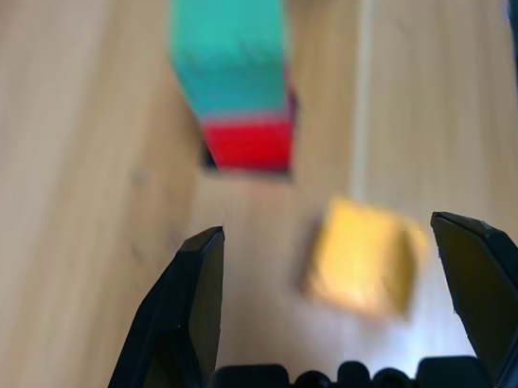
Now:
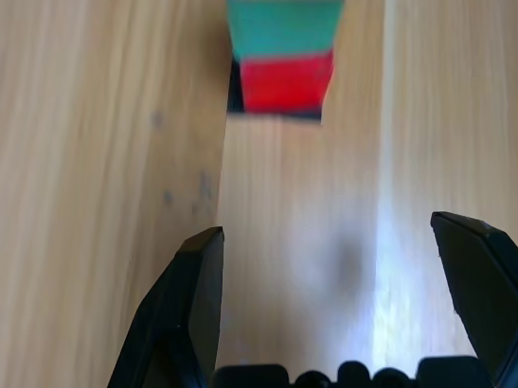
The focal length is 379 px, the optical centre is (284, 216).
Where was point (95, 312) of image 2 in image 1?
[55, 368]
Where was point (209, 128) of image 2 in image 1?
[183, 186]
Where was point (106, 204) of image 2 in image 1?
[79, 259]
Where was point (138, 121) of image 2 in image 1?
[117, 180]
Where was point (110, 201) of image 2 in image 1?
[83, 255]
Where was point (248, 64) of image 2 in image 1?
[206, 126]
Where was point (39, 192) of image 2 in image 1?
[18, 246]
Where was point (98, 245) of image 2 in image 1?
[67, 299]
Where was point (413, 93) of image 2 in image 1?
[383, 151]
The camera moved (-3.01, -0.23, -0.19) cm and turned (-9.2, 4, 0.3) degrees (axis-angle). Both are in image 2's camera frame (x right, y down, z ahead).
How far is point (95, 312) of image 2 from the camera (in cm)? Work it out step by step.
In image 1: (55, 368)
Lens distortion: small
With the camera's turn undone = (55, 368) rotated by (9.2, -4, -0.3) degrees = (31, 307)
Shift in x = 31 − 95 = -64 px
Pixels from centre = 31 − 284 = -253 px
Depth = (focal length × move right − pixels from centre × move ahead) / shift = (379 × (-3.01) − (-253) × (-0.19)) / (-64) = (-1140.79 − 48.07) / (-64) = -1188.86 / (-64) = 18.6 cm
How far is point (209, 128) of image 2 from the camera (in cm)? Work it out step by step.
In image 1: (183, 186)
Lens distortion: small
With the camera's turn undone = (183, 186) rotated by (9.2, -4, -0.3) degrees = (151, 123)
Shift in x = 151 − 209 = -58 px
Pixels from centre = 151 − 284 = -133 px
Depth = (focal length × move right − pixels from centre × move ahead) / shift = (379 × (-3.01) − (-133) × (-0.19)) / (-58) = (-1140.79 − 25.27) / (-58) = -1166.06 / (-58) = 20.1 cm
